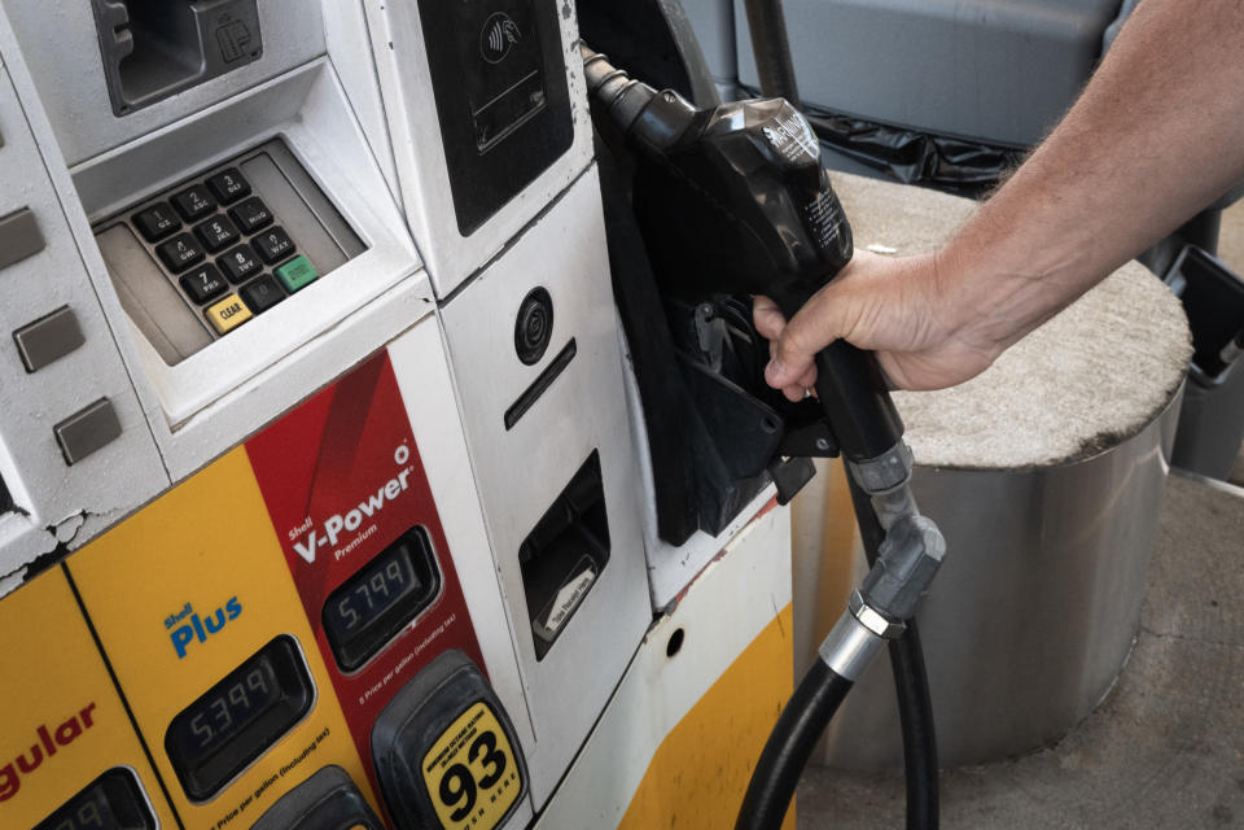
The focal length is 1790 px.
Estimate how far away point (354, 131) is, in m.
1.00
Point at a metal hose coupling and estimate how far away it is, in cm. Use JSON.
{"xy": [889, 571], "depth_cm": 131.9}
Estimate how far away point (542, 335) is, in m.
1.12
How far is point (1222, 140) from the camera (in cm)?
114.3
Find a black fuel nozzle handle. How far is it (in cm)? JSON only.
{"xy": [748, 225], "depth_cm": 118.1}
